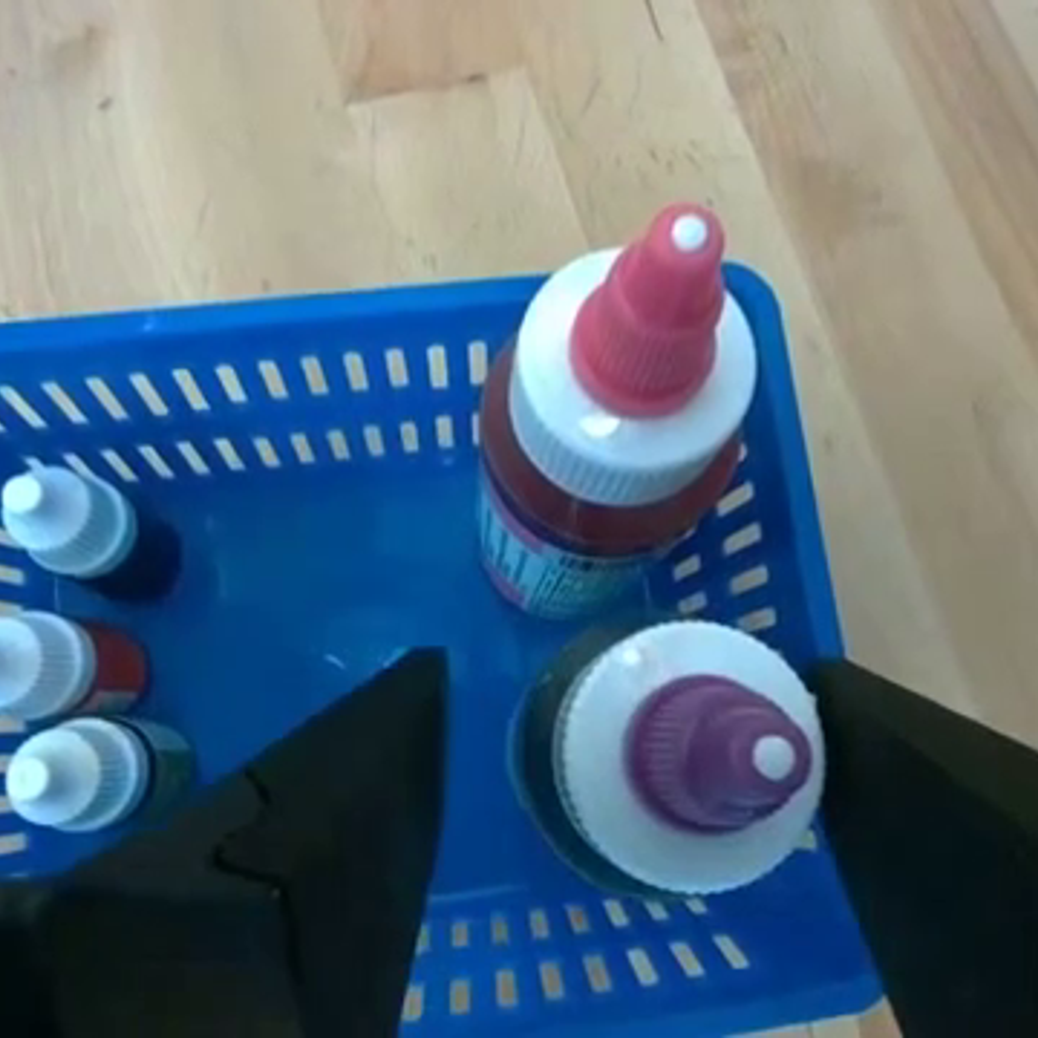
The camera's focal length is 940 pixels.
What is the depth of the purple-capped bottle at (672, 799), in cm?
9.1
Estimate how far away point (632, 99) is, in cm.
22.4
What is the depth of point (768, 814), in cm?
8.1
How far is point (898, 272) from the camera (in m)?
0.219
